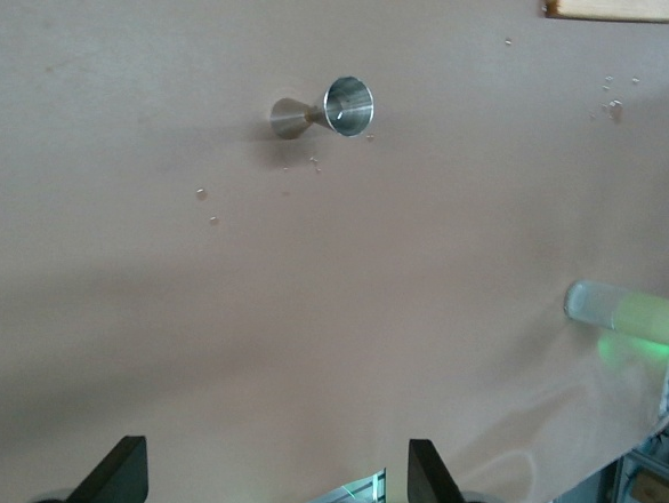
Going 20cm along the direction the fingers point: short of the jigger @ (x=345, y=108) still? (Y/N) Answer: Y
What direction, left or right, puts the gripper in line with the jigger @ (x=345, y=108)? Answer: right
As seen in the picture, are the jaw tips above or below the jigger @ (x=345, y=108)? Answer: below
